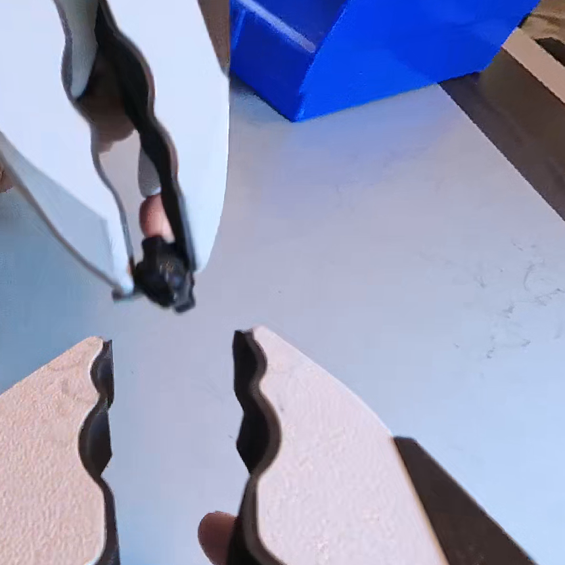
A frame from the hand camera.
Q1. Which of these two is further from the camera: the point at <143, 409>, the point at <454, 37>? Answer in a sentence.
A1. From the camera's viewpoint, the farther of the point at <143, 409> and the point at <454, 37> is the point at <454, 37>.

Q2. what is distance between the point at <493, 267> and the point at <143, 409>
Answer in cm. A rough figure will do. Answer in a sentence.
A2. The real-world distance between the point at <493, 267> and the point at <143, 409> is approximately 24 centimeters.

Q3. Assess if the point at <297, 514> is at a larger distance from the camera than the point at <493, 267>.
A3. no

Q4. does the point at <106, 376> exceed 20 centimeters in distance from the camera
A4. no

Q5. Estimate the distance between the camera and the point at <395, 69>. Answer in cm. A rough figure will do. Answer in a sentence.
A5. Along the camera's viewing axis, the point at <395, 69> is 45 centimeters out.

